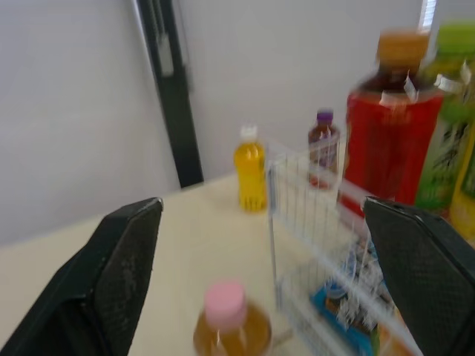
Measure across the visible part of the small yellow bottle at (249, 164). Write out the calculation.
Physical span ≈ 16.1 cm
Edge pixels: (248, 126), (251, 212)
Span in pixels = √((251 − 248)² + (212 − 126)²) = 86 px
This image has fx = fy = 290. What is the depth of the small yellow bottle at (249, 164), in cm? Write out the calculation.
Depth = focal length × physical span ÷ span in pixels = 290 × 16.1 ÷ 86 = 54.3 cm
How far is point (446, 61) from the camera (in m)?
0.214
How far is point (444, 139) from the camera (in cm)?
23.0
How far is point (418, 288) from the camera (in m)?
0.072
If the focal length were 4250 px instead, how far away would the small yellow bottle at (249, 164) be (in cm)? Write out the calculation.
Depth = focal length × physical span ÷ span in pixels = 4250 × 16.1 ÷ 86 = 795.6 cm
